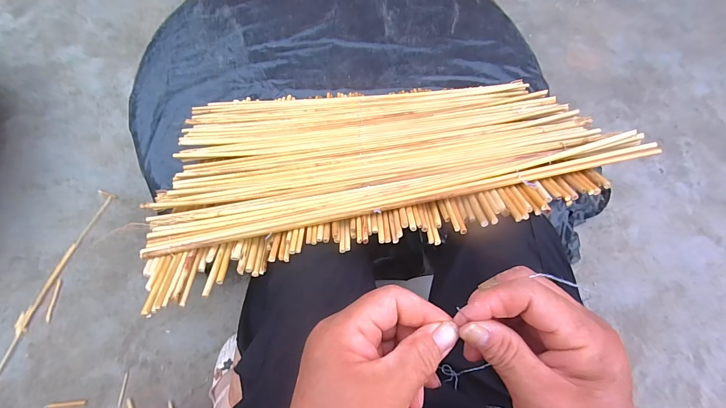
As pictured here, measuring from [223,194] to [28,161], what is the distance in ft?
2.865

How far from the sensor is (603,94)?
111.6 cm

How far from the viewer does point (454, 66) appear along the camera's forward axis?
792 millimetres

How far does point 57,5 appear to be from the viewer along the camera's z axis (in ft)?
4.171

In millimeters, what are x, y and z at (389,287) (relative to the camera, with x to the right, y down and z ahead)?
(15, 49, 199)

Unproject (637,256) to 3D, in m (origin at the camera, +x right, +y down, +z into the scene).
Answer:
(0.710, 0.135, 0.882)

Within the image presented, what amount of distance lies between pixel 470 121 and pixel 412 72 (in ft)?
0.926

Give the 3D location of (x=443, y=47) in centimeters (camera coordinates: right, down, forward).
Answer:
(19.2, -37.5, 81.7)

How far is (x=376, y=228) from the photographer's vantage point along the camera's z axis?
42.3 centimetres

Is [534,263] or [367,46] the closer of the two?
[534,263]

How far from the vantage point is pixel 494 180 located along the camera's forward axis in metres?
0.421

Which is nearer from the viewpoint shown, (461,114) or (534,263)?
(534,263)

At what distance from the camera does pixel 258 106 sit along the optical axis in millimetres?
704

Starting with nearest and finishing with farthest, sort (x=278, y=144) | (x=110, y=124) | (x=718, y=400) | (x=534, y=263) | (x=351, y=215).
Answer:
(x=534, y=263) < (x=351, y=215) < (x=278, y=144) < (x=718, y=400) < (x=110, y=124)

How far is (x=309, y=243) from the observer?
1.399ft

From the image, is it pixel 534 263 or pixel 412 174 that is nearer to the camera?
pixel 534 263

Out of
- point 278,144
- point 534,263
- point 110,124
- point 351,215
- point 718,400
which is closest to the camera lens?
point 534,263

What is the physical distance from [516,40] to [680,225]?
67.9 cm

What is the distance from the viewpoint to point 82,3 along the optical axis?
4.151ft

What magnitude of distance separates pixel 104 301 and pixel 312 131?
0.638 meters

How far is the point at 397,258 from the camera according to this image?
0.625 metres

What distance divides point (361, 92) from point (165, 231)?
0.483 m

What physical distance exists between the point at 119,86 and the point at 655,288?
64.17 inches
